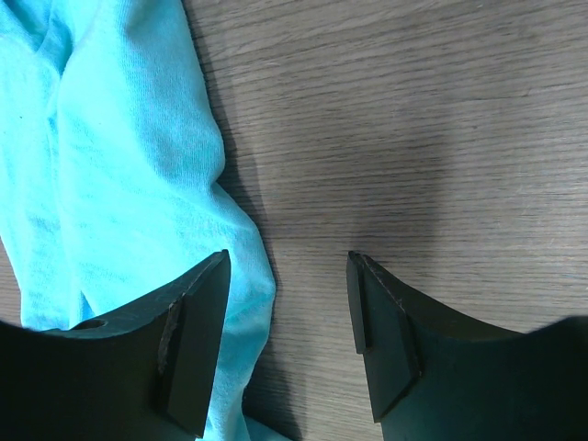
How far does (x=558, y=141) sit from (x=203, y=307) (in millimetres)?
124

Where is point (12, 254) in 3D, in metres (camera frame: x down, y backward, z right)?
(0.022, -0.221, -0.176)

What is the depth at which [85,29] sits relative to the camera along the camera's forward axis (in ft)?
0.425

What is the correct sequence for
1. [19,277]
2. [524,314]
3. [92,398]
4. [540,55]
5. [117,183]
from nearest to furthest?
[92,398] < [540,55] < [524,314] < [117,183] < [19,277]

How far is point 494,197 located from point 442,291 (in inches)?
1.65

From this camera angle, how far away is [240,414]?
6.46 inches

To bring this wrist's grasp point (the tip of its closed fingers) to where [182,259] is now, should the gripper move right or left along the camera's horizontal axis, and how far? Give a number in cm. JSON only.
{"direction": "left", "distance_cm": 5.3}

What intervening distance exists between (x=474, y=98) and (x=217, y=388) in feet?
0.489

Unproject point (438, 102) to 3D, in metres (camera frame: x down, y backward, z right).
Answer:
(-0.041, -0.123, 0.049)

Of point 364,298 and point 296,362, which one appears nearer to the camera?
point 364,298

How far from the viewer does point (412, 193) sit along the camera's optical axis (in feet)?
0.446

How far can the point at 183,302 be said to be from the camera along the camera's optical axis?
0.093 metres

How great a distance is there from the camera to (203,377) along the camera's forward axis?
11.1 cm

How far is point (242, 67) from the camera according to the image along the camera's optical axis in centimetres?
14.4

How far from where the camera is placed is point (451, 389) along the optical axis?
2.27 inches

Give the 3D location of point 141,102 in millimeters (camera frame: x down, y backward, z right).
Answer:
(-43, -131, -56)

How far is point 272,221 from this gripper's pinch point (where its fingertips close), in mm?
22

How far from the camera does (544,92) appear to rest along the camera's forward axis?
112 mm

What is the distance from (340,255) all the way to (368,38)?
0.277ft

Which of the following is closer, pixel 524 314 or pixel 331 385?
pixel 524 314

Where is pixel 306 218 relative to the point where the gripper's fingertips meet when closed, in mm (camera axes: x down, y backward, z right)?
(-19, -5, 8)

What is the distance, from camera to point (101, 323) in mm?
75

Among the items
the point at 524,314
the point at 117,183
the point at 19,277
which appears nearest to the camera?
the point at 524,314

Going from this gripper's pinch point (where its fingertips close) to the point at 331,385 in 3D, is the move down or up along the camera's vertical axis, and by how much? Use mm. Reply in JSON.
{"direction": "down", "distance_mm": 64}

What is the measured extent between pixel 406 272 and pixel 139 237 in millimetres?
127

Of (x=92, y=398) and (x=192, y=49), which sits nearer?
(x=92, y=398)

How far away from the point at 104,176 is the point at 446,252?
0.153 meters
